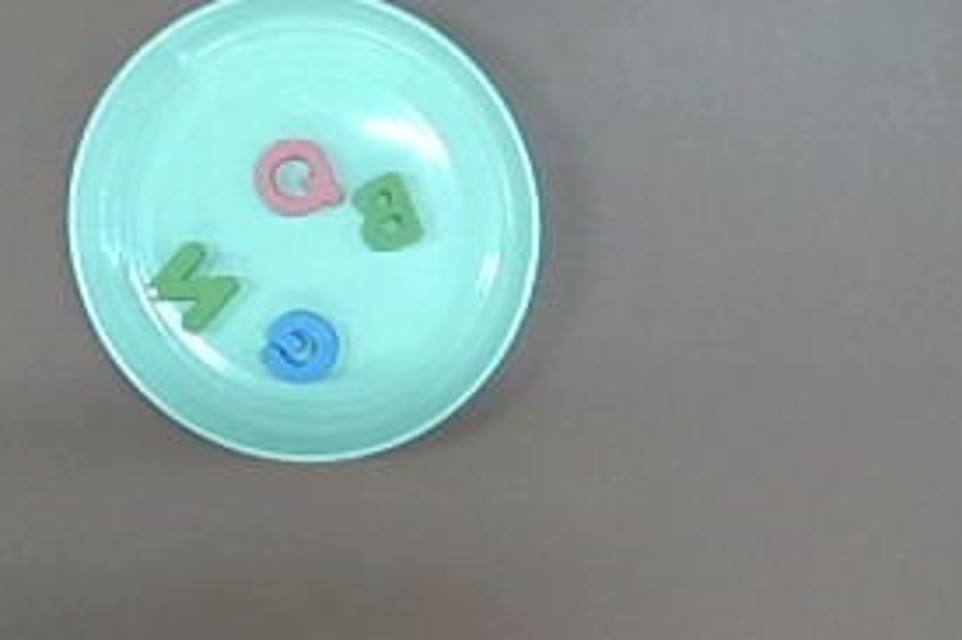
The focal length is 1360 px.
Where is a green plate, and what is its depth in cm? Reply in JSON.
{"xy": [302, 225], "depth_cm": 59.1}
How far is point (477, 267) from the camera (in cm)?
59.1
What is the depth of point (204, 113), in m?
0.581
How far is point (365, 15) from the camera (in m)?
0.559
